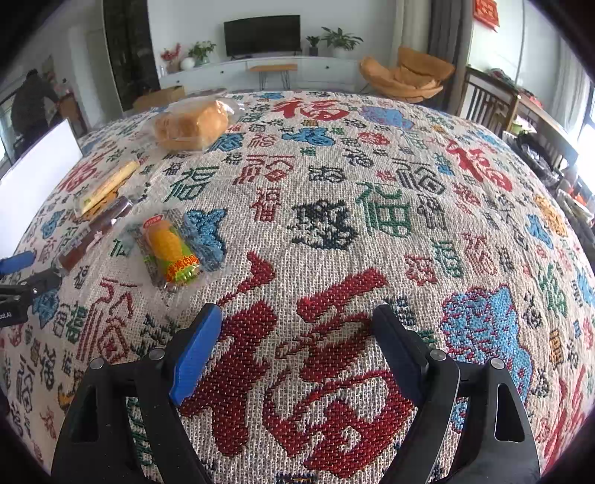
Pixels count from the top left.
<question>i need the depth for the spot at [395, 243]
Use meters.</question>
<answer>It's 0.15 meters away.</answer>
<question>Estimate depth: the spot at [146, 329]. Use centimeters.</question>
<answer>Estimated at 11 centimeters.</answer>
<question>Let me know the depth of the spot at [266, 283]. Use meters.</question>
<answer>Depth: 0.13 meters.</answer>
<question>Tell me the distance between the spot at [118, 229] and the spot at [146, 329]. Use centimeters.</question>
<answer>The distance is about 11 centimeters.</answer>
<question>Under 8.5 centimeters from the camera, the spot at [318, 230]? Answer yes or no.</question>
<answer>no</answer>
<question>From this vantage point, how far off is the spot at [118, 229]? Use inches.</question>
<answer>6 inches from the camera.</answer>
